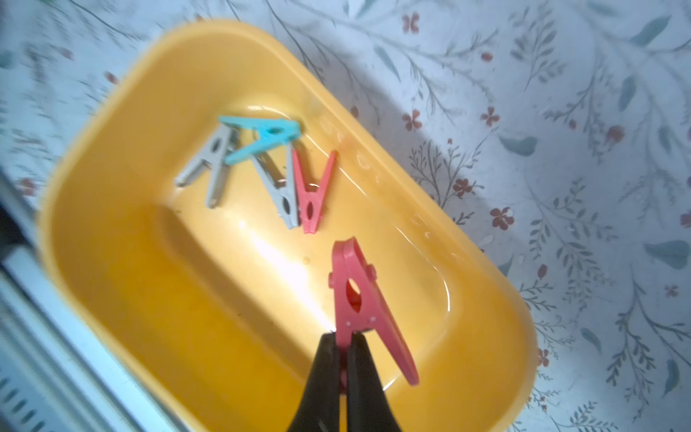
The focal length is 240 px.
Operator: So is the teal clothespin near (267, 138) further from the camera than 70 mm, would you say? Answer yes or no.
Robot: Yes.
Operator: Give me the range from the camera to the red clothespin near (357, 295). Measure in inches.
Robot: 3.3 in.
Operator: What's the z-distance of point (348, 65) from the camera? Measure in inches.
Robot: 6.9 in.
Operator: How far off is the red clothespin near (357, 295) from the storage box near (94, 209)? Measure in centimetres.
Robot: 15.9 cm.
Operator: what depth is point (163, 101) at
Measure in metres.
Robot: 0.132 m.
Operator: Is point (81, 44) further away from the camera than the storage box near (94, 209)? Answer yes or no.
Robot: Yes.
